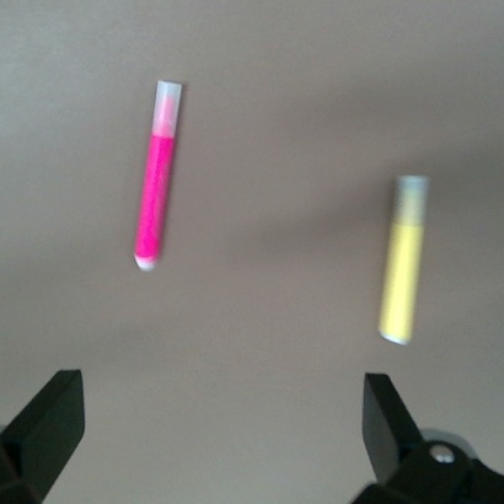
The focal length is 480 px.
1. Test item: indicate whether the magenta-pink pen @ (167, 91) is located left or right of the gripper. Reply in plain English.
Left.
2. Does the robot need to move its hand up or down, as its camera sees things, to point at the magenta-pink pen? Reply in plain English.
Shift up, then it points at the magenta-pink pen.
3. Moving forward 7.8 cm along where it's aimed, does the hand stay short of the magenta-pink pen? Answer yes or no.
Yes.
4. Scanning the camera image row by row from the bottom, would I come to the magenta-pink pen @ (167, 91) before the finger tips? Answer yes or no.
No.
